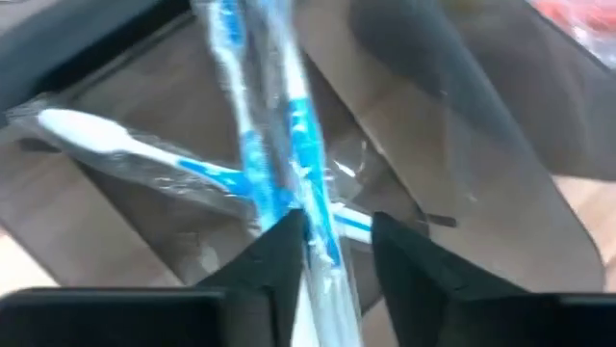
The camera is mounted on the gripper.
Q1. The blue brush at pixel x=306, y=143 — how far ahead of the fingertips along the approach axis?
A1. 20 millimeters.

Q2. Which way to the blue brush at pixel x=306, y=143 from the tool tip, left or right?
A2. Left.

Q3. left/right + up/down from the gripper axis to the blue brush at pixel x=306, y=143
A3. Left 12 millimeters, up 27 millimeters.

